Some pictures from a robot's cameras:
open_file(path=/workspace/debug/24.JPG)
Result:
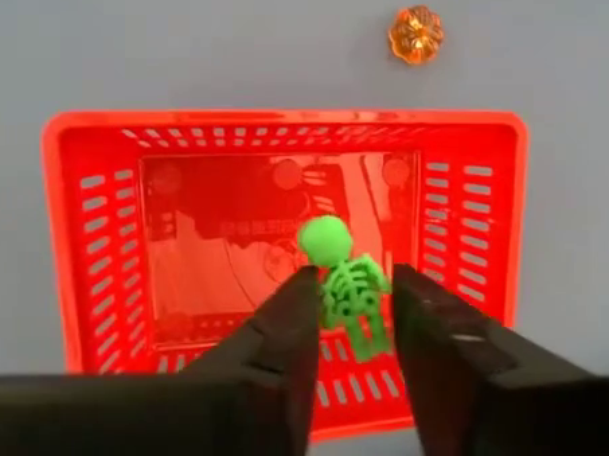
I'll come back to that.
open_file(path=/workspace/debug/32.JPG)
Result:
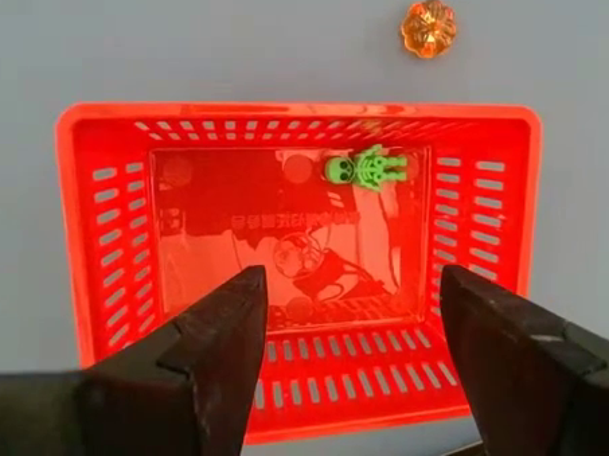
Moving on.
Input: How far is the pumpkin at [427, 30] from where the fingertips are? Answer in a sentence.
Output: The pumpkin at [427, 30] lies roughly 130 mm from the fingertips.
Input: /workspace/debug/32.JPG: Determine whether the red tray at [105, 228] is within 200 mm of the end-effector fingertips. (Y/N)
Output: Y
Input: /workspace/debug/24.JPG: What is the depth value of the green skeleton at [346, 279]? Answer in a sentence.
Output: Measured from the camera, the green skeleton at [346, 279] is 104 mm away.
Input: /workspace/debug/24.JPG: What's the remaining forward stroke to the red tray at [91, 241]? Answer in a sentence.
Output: The forward offset of the red tray at [91, 241] from the gripper's fingertips along the gripper's pointing direction is 30 mm.
